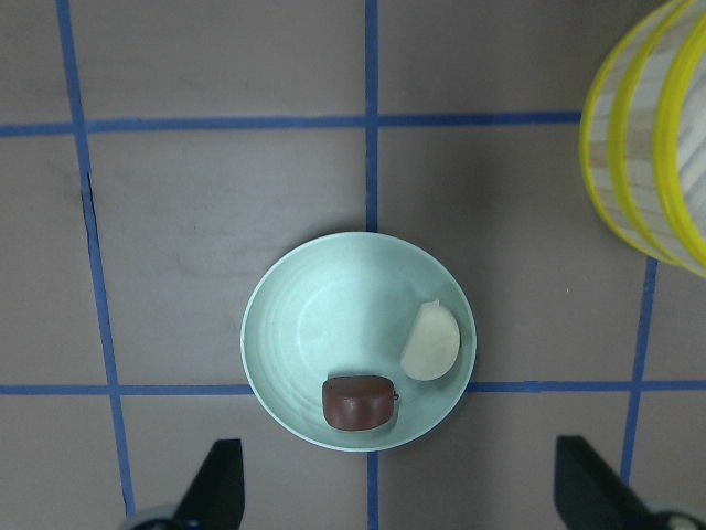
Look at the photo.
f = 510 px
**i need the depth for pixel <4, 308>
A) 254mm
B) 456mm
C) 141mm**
B) 456mm

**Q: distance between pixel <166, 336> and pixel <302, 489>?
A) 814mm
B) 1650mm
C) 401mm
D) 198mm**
D) 198mm

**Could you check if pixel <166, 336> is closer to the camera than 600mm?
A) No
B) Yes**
B) Yes

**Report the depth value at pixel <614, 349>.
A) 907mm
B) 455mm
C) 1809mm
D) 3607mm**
B) 455mm

